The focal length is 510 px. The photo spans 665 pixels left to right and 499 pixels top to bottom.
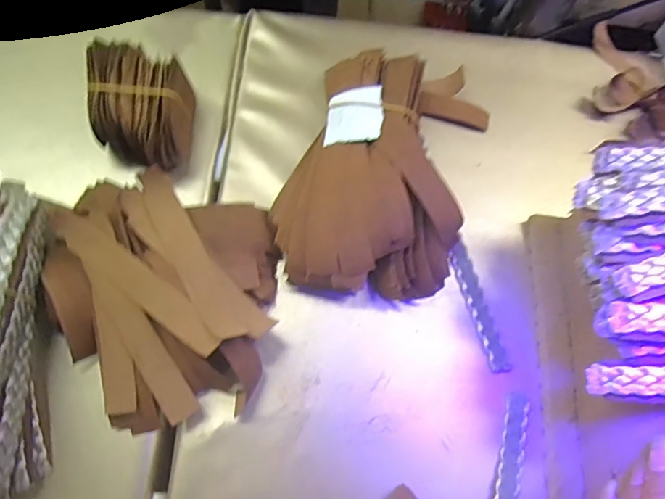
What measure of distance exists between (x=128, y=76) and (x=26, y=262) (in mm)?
133

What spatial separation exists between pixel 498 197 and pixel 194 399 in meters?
0.242

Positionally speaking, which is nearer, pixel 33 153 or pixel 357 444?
pixel 357 444

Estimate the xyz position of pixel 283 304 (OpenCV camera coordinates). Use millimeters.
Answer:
(-31, 35, 321)

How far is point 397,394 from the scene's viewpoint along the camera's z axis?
30.7cm

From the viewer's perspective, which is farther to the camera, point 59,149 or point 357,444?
point 59,149

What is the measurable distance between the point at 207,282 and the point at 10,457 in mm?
135

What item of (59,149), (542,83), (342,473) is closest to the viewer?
(342,473)

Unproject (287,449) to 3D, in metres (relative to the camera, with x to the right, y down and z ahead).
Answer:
(-0.025, 0.113, 0.287)

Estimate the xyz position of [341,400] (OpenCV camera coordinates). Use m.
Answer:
(0.006, 0.090, 0.301)

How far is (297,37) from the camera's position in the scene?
39.6cm

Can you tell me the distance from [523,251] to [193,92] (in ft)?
0.856

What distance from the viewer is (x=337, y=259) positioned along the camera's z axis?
0.987ft

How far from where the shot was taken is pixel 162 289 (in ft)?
0.936

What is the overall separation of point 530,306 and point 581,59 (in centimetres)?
22.0

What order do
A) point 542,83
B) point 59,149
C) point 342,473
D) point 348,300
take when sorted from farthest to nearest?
point 542,83, point 59,149, point 348,300, point 342,473

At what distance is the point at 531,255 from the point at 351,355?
5.40 inches

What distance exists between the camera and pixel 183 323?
279 mm

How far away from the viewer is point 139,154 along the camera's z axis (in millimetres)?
335

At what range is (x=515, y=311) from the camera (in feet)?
1.079

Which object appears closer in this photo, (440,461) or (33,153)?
(440,461)

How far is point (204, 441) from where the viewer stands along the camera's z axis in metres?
0.288

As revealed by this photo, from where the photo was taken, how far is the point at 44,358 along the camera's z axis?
29.9 cm
